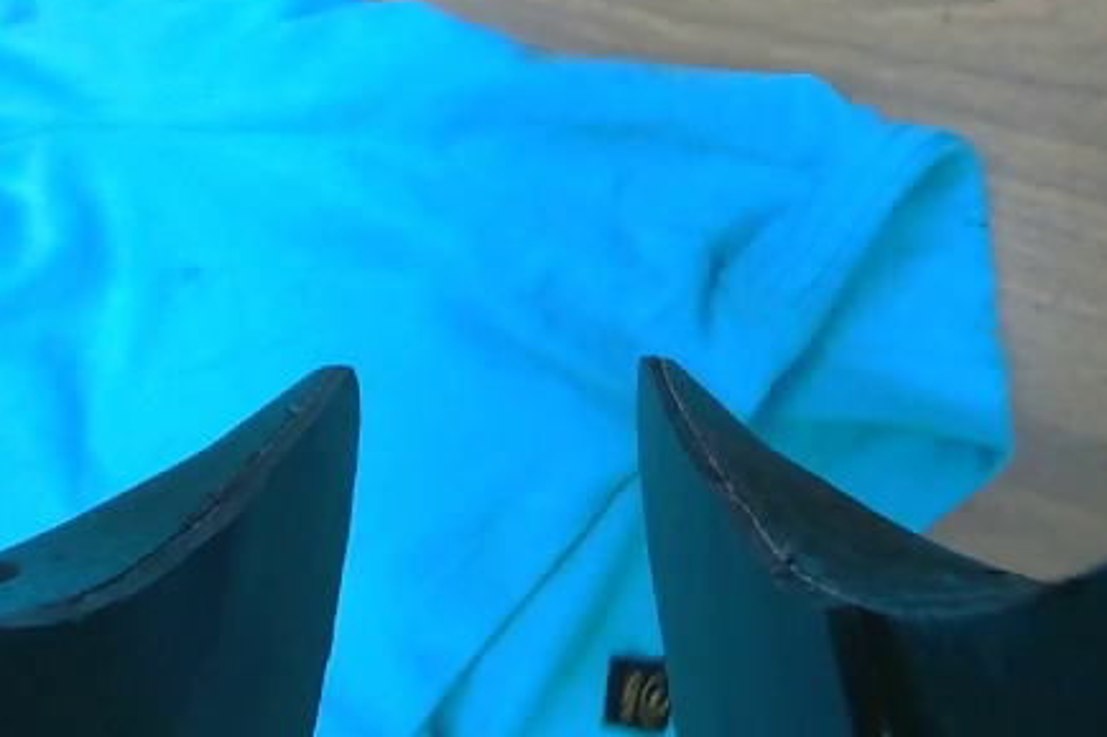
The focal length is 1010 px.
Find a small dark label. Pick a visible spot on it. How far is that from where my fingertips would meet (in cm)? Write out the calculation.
Where the fingertips would meet: at (495, 385), depth ≈ 14.9 cm
Small dark label: at (636, 687), depth ≈ 22.8 cm
Forward = object depth - fingertip depth = 22.8 - 14.9 = 7.9 cm
Right of the fingertips ≈ 2.9 cm
Down from the fingertips ≈ 7.9 cm
Distance = sqrt(forward^2 + right^2 + down^2) = sqrt(7.9^2 + 2.9^2 + 7.9^2) = 11.5 cm
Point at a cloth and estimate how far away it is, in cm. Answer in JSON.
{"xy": [75, 169], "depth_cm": 25.3}
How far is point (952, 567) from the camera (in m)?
0.074
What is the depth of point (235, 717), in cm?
8.6
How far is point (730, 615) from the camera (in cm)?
7.9
